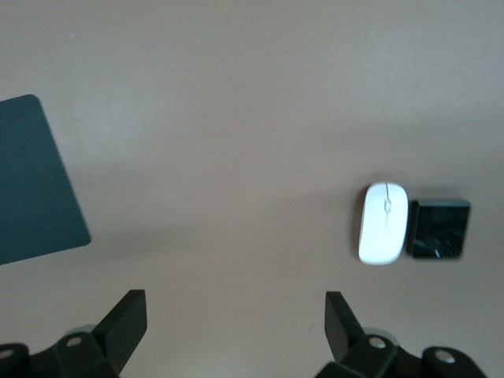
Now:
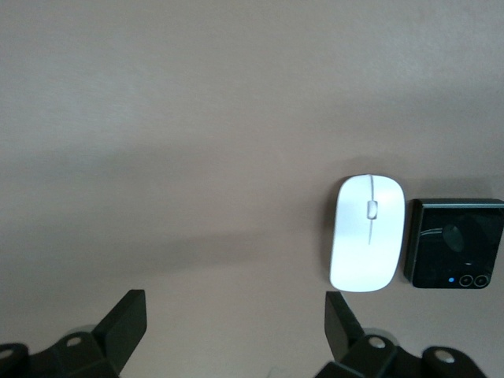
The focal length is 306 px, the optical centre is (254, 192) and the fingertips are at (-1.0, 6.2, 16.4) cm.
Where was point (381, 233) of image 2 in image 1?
[393, 222]
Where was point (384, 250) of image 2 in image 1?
[395, 233]
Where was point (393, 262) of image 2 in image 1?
[400, 242]
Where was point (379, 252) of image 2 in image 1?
[392, 234]
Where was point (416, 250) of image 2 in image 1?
[414, 234]
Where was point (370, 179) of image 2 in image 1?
[386, 186]
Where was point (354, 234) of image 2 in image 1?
[375, 223]
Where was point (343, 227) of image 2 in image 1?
[368, 218]
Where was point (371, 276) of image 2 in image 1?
[386, 252]
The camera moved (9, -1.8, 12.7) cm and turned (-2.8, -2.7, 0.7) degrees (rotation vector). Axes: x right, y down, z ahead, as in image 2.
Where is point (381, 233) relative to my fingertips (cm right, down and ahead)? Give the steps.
Match in image 1: (393, 222)
Lens distortion: small
With the camera's turn undone = (393, 222) rotated by (2.8, 2.7, -0.7) degrees = (411, 206)
Parallax in x = 411 − 381 = 30 px
Pixels from centre = 411 − 254 = 157 px
Depth = (focal length × move right − pixels from centre × move ahead) / parallax = (306 × 9 − 157 × 12.7) / 30 = (2754 − 1993.9) / 30 = 760.1 / 30 = 25.3 cm
Right of the camera = (x − centre x) × depth / focal length = (381 − 254) × 25.3 / 306 = 10.5 cm
Down from the camera = (y − centre y) × depth / focal length = (233 − 192) × 25.3 / 306 = 3.4 cm
Offset = (right, down, depth) − fingertips = (10.5, 3.4, 25.3) − (-1.0, 6.2, 16.4) = (11.5, -2.8, 8.9) cm
Between the fingers? no
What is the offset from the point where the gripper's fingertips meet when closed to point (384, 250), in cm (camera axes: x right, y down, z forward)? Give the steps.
Match in image 1: (395, 233)
Lens distortion: small
With the camera's turn undone = (395, 233) rotated by (2.8, 2.7, -0.7) degrees = (412, 217)
Parallax in y = 217 − 250 = -33 px
Pixels from centre = 217 − 192 = 25 px
Depth = (focal length × move down − pixels from centre × move ahead) / parallax = (306 × (-1.8) − 25 × 12.7) / (-33) = (-550.8 − 317.5) / (-33) = -868.3 / (-33) = 26.3 cm
Right of the camera = (x − centre x) × depth / focal length = (384 − 254) × 26.3 / 306 = 11.2 cm
Down from the camera = (y − centre y) × depth / focal length = (250 − 192) × 26.3 / 306 = 5.0 cm
Offset = (right, down, depth) − fingertips = (11.2, 5.0, 26.3) − (-1.0, 6.2, 16.4) = (12.2, -1.2, 9.9) cm
Between the fingers? no
